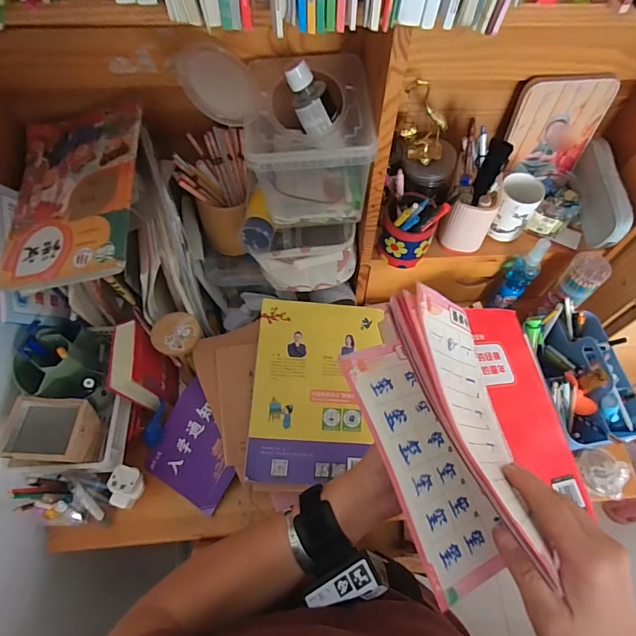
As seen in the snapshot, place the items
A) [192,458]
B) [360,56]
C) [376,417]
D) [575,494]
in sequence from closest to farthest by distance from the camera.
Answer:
1. [376,417]
2. [575,494]
3. [360,56]
4. [192,458]

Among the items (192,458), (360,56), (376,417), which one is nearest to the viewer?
(376,417)

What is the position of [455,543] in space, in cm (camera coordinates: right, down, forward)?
(10.9, 17.9, 29.7)

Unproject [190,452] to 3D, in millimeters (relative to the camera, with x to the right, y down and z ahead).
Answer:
(-206, 222, 648)

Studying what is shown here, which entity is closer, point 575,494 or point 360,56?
point 575,494

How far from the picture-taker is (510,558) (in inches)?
9.53

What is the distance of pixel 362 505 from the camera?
33.4cm

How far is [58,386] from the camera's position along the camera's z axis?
611 millimetres

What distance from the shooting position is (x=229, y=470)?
2.050ft

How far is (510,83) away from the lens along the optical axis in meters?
0.644

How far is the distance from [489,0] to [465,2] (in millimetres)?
18

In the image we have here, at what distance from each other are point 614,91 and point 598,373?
0.428 metres

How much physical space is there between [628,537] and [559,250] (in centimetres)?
118.7

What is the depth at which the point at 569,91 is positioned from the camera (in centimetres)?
63.3

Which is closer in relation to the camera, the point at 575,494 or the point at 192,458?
the point at 575,494

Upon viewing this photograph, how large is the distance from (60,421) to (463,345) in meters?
0.603

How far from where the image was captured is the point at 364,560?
311 millimetres

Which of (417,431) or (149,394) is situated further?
(149,394)

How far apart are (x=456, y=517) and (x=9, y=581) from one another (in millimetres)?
630

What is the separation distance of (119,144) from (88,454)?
431mm

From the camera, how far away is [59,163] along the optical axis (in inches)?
23.81

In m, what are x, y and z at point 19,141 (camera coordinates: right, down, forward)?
(-0.416, -0.240, 0.627)

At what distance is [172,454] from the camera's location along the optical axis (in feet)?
2.153
